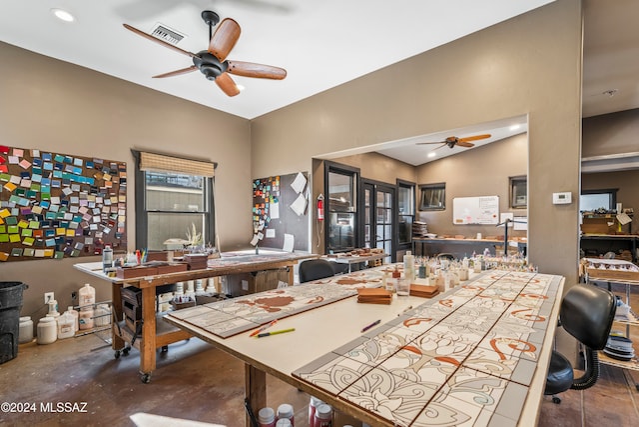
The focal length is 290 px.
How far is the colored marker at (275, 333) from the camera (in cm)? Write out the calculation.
Edges: (256, 336), (295, 328)
True size across the view ≈ 15.8 cm
Apparent size = √((295 - 256)² + (336 - 328)²) = 40 px
Depth = focal length × true size / apparent size = 290 × 15.8 / 40 = 114.5 cm
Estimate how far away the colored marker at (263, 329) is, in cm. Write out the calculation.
Edges: (249, 336), (276, 320)
True size across the view ≈ 12.9 cm
Apparent size = √((276 - 249)² + (336 - 320)²) = 31 px
Depth = focal length × true size / apparent size = 290 × 12.9 / 31 = 120.7 cm
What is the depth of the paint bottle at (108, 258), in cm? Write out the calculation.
Edges: (107, 245), (107, 271)
True size across the view ≈ 23.3 cm
Apparent size = 271 - 245 = 26 px
Depth = focal length × true size / apparent size = 290 × 23.3 / 26 = 259.9 cm
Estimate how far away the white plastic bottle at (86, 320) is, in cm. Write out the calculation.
Edges: (86, 308), (86, 330)
True size across the view ≈ 24.8 cm
Apparent size = 330 - 308 = 22 px
Depth = focal length × true size / apparent size = 290 × 24.8 / 22 = 326.9 cm
